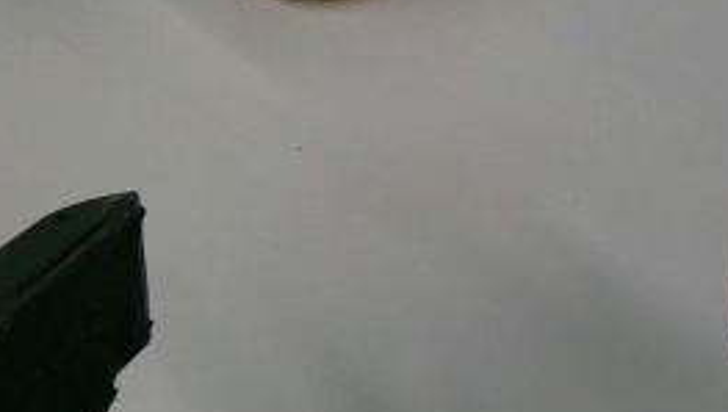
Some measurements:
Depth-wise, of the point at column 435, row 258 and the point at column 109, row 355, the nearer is the point at column 109, row 355.
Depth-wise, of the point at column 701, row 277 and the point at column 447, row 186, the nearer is the point at column 701, row 277.
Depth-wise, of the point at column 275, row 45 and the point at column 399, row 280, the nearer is the point at column 399, row 280.
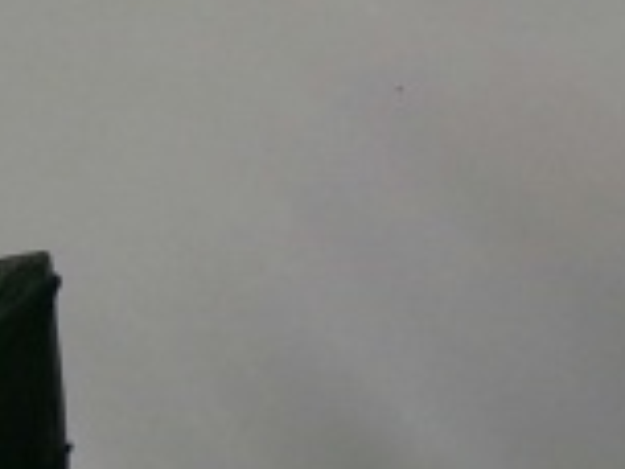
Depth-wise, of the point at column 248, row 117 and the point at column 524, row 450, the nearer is the point at column 524, row 450.
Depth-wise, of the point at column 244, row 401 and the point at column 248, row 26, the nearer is the point at column 244, row 401.
